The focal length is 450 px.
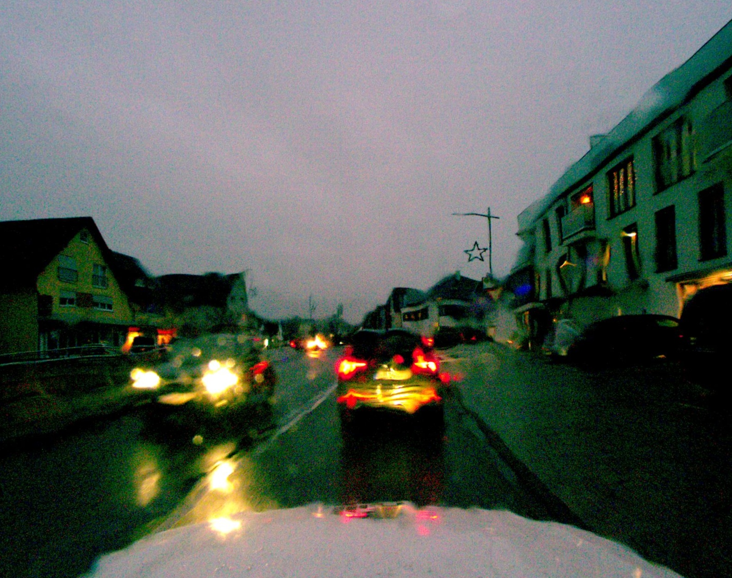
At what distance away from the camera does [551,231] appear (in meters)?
30.3

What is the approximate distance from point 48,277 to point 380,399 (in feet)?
124

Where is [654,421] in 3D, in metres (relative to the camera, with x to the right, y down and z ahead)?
(4.33, 1.97, 6.65)

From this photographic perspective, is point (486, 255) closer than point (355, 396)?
No

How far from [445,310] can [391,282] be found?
219 feet

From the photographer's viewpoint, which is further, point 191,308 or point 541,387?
point 191,308

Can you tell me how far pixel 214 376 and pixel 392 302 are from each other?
3606mm

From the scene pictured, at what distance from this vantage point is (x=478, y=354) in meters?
26.6

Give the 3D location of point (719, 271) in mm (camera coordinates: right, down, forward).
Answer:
(11870, -512, 15420)

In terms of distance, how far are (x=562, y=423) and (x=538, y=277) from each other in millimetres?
27546

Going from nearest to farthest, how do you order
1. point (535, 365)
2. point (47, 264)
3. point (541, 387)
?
point (541, 387)
point (535, 365)
point (47, 264)

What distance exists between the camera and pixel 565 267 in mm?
28810

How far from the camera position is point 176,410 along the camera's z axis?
26.1 ft

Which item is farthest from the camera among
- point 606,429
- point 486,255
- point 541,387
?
point 486,255

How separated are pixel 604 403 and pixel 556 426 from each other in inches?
80.9

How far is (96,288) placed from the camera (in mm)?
41047

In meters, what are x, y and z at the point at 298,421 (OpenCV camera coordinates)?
(-1.20, 2.34, 7.86)

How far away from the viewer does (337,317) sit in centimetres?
2967

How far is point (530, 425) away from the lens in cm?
698

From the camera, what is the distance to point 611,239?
2256cm

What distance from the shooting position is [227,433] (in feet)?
24.2

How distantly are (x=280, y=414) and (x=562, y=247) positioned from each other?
971 inches

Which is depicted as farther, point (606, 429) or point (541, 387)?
point (541, 387)
